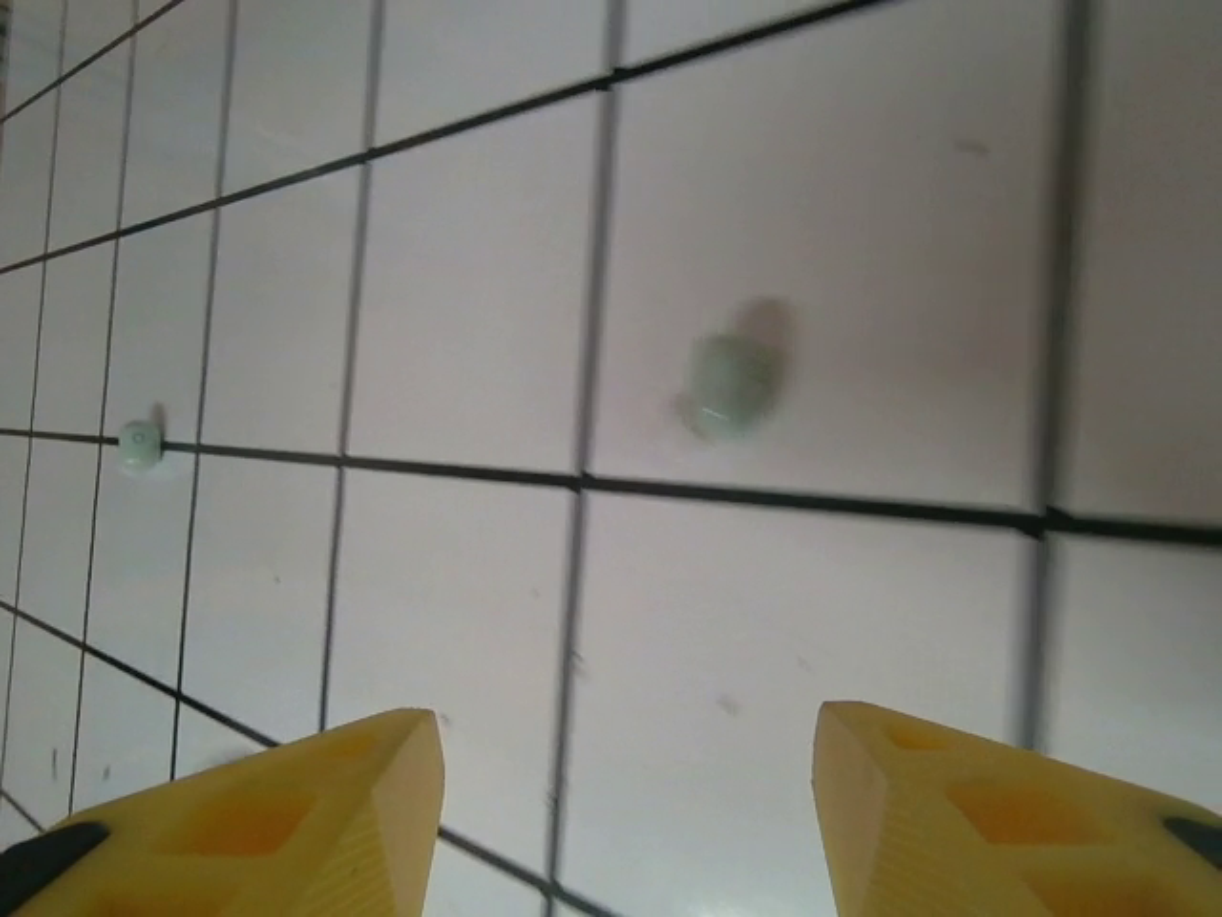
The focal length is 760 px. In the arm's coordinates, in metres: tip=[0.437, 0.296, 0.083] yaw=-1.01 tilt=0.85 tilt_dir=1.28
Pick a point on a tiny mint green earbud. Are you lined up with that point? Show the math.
Tiny mint green earbud: at (142, 434)
Going straight down, the gripper lands at: (830, 679)
Error right in the picture ≈ -0.289 m
Error up in the picture ≈ 0.082 m
Picture right, in the arm's axes = (cos(yaw), sin(yaw)) = (cos(-1.01), sin(-1.01)) = (0.532, -0.847)
Picture up, in the arm's axes = (-sin(yaw), cos(yaw)) = (0.847, 0.532)
Move = error right * picture right + error up * picture up = -0.289 * (0.532, -0.847) + 0.082 * (0.847, 0.532) = (-0.084, 0.288) m
New position = tip + move = (0.437, 0.296) + (-0.084, 0.288) = (0.353, 0.584) m
Length of the move = sqrt((-0.084)^2 + 0.288^2) = 0.300 m
Lined up (within 0.02 m)? 0.300 >= 0.02, so no
